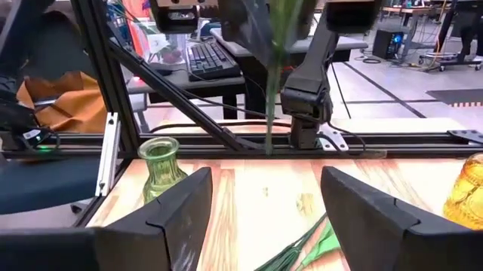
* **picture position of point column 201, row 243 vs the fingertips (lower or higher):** lower
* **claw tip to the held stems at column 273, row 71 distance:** 7.0 cm
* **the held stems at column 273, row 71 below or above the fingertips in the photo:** above
